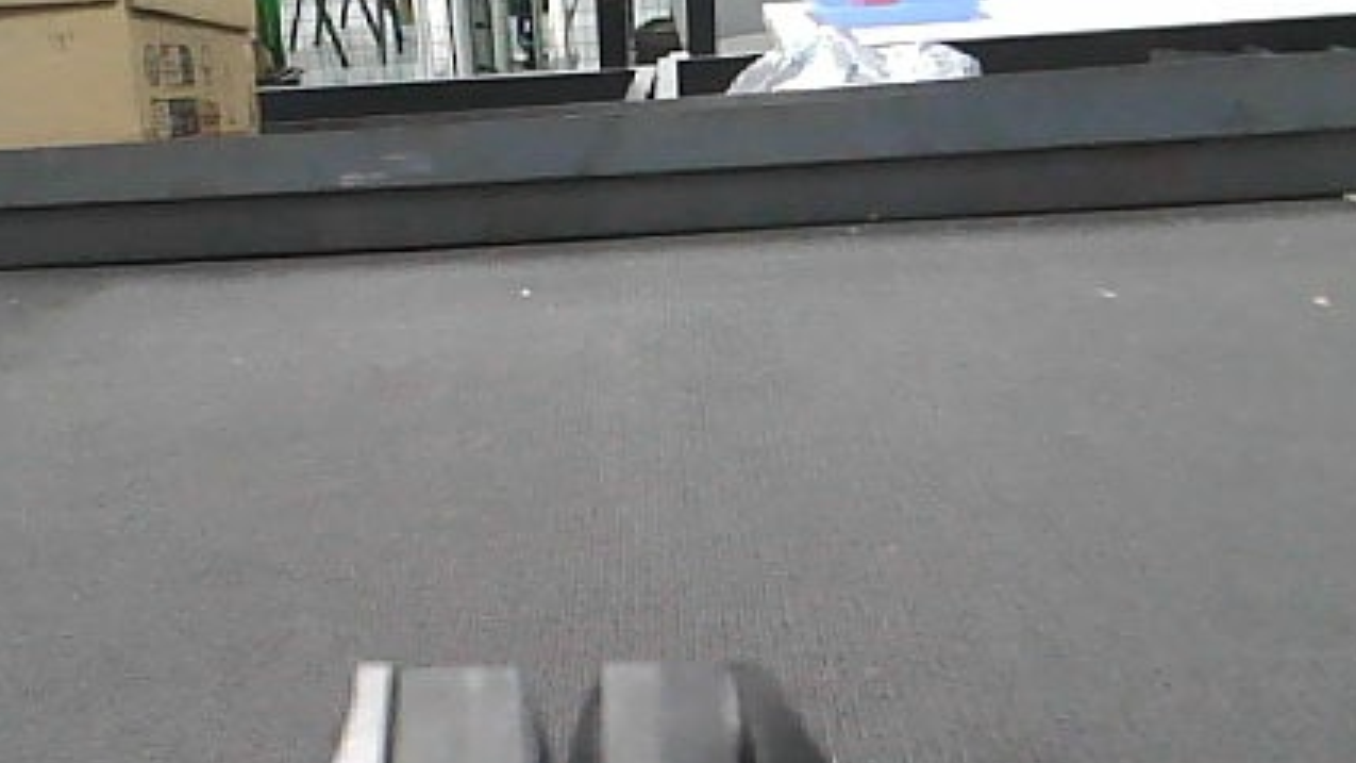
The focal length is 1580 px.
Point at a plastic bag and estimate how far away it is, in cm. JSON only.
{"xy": [824, 62], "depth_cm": 166.3}
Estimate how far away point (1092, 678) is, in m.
0.45
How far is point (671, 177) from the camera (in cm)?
94.2
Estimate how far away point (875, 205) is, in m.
0.94
